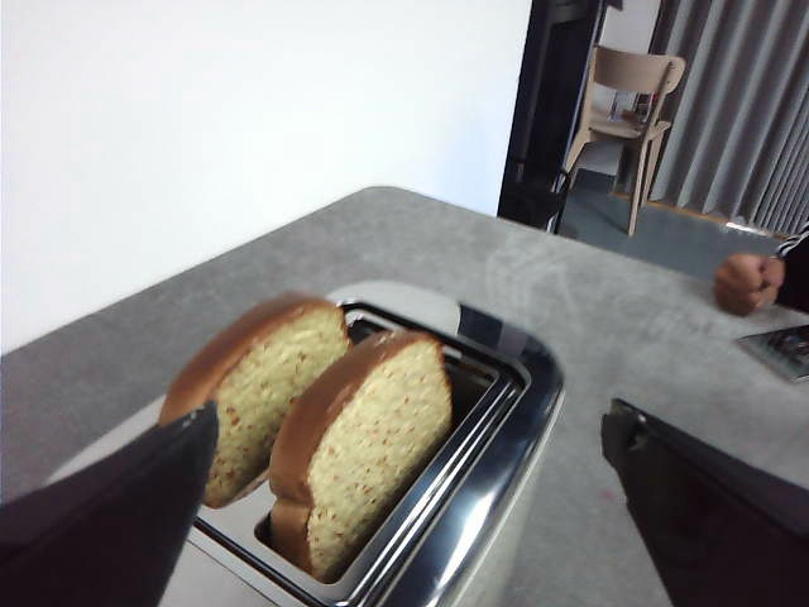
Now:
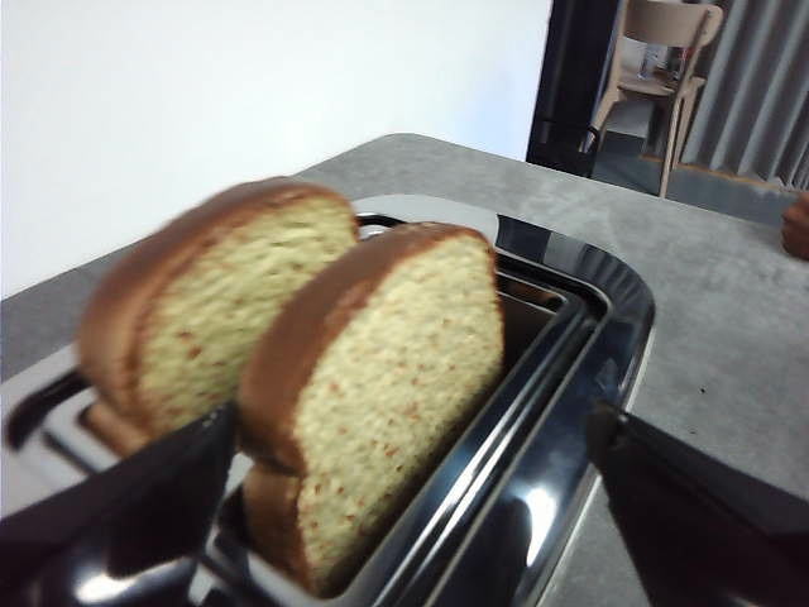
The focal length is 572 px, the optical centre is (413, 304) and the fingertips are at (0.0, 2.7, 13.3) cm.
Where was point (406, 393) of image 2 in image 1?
[379, 450]
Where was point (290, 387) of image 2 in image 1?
[306, 453]
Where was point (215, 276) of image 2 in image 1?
[251, 370]
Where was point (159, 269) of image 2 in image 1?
[218, 369]
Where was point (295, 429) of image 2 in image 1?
[308, 478]
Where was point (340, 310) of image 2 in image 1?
[337, 402]
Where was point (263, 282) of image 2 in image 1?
[280, 369]
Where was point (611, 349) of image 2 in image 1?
[526, 416]
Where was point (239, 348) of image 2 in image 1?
[263, 415]
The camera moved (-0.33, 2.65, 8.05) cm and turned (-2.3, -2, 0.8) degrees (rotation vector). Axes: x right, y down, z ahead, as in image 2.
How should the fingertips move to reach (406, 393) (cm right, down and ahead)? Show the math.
Match in image 1: (379, 450)
Lens distortion: small
Without the rotation = (379, 450) rotated by (2.3, 2, -0.8) degrees = (401, 426)
Shift in y = 426 - 393 = 33 px
Pixels from centre = 426 - 304 = 122 px
Depth = (focal length × move down - pixels from centre × move ahead) / shift = (572 × 2.65 - 122 × 8.05) / 33 = (1515.8 - 982.1) / 33 = 533.7 / 33 = 16.2 cm
Right of the camera = (x - centre x) × depth / focal length = (406 - 413) × 16.2 / 572 = -0.2 cm
Down from the camera = (y - centre y) × depth / focal length = (393 - 304) × 16.2 / 572 = 2.5 cm
Offset = (right, down, depth) - fingertips = (-0.2, 2.5, 16.2) - (0.0, 2.7, 13.3) = (-0.2, -0.2, 2.9) cm
Would closing now pinch that exact spot? no
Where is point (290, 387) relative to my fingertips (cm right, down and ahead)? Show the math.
Match in image 1: (306, 453)
Lens distortion: small
Without the rotation = (306, 453) rotated by (2.3, 2, -0.8) degrees = (329, 429)
Shift in y = 429 - 387 = 42 px
Pixels from centre = 429 - 304 = 125 px
Depth = (focal length × move down - pixels from centre × move ahead) / shift = (572 × 2.65 - 125 × 8.05) / 42 = (1515.8 - 1006.25) / 42 = 509.55 / 42 = 12.1 cm
Right of the camera = (x - centre x) × depth / focal length = (290 - 413) × 12.1 / 572 = -2.6 cm
Down from the camera = (y - centre y) × depth / focal length = (387 - 304) × 12.1 / 572 = 1.8 cm
Offset = (right, down, depth) - fingertips = (-2.6, 1.8, 12.1) - (0.0, 2.7, 13.3) = (-2.6, -0.9, -1.2) cm
Would closing now pinch that exact spot? maybe
